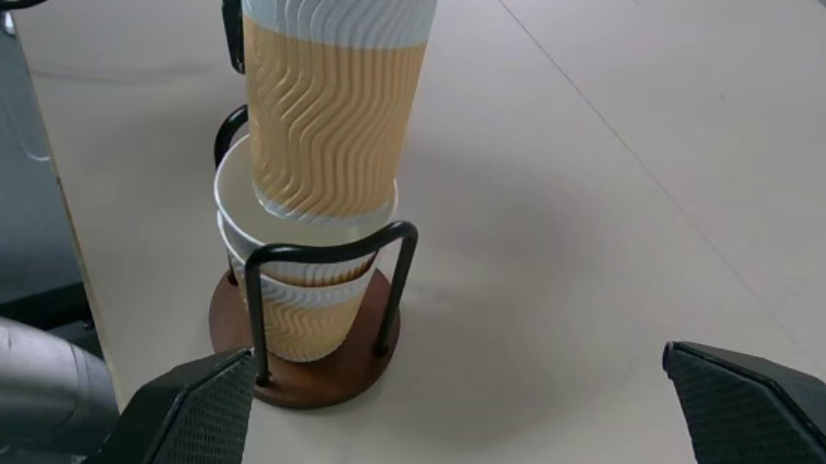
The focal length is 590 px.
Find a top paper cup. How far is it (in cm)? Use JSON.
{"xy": [337, 39], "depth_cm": 16.3}
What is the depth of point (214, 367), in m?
0.089
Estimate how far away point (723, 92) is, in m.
0.524
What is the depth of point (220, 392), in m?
0.087
